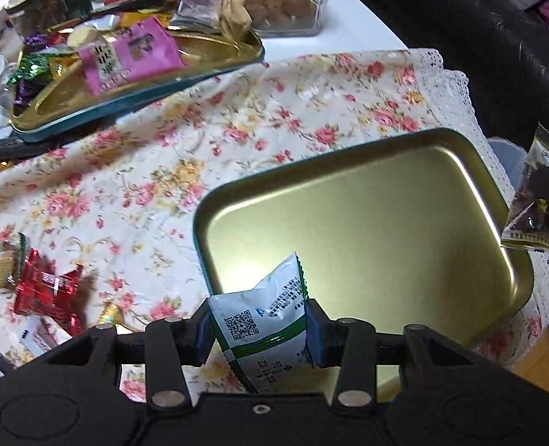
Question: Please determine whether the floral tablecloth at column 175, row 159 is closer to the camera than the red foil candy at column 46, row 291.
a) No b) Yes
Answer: a

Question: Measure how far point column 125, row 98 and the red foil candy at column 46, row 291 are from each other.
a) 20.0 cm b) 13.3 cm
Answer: a

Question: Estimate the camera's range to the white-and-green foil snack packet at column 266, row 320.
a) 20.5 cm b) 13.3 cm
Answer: b

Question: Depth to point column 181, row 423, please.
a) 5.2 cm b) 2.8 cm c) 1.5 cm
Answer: a

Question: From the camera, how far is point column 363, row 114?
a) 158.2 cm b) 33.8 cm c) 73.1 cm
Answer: b

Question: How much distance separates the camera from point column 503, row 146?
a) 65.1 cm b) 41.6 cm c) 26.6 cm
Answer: b

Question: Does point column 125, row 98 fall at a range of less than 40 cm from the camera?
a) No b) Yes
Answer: b

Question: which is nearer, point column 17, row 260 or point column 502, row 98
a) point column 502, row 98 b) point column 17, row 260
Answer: b

